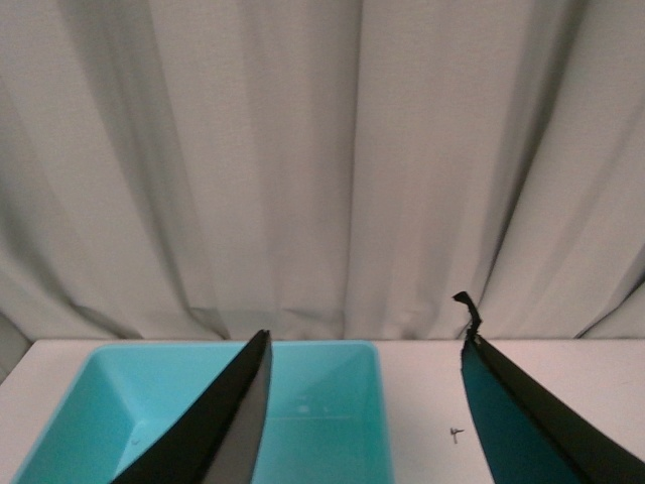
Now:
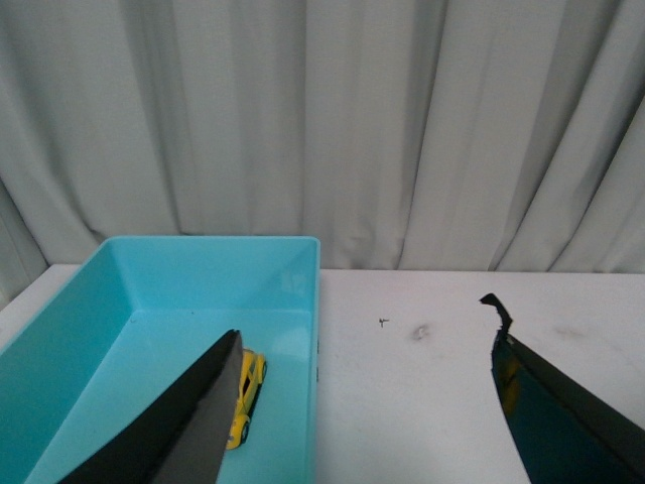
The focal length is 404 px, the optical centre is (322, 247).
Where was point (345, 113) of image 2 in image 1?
[414, 174]
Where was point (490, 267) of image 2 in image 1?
[577, 335]
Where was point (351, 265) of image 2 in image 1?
[401, 335]
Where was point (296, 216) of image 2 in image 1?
[337, 291]
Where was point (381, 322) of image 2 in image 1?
[453, 434]
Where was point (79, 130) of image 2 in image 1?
[41, 200]
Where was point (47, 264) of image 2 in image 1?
[29, 342]
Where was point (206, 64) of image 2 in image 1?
[210, 115]
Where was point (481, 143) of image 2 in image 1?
[603, 206]
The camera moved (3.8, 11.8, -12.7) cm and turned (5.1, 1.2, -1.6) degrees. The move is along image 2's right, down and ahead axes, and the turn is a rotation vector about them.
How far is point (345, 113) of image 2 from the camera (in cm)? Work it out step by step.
In image 1: (414, 174)
Lens distortion: small
Corrected for the turn = (414, 174) rotated by (-5.1, -1.2, 1.6) degrees = (406, 213)
Parallax in y = 213 − 113 = 100 px
Pixels from centre = 213 − 247 = -34 px
Depth = (focal length × move down − pixels from centre × move ahead) / parallax = (404 × 11.8 − (-34) × (-12.7)) / 100 = (4767.2 − 431.8) / 100 = 4335.4 / 100 = 43.4 cm
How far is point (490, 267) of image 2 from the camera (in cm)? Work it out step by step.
In image 1: (577, 335)
Lens distortion: small
Corrected for the turn = (577, 335) rotated by (-5.1, -1.2, 1.6) degrees = (568, 379)
Parallax in y = 379 − 267 = 112 px
Pixels from centre = 379 − 247 = 132 px
Depth = (focal length × move down − pixels from centre × move ahead) / parallax = (404 × 11.8 − 132 × (-12.7)) / 112 = (4767.2 − (-1676.4)) / 112 = 6443.6 / 112 = 57.5 cm
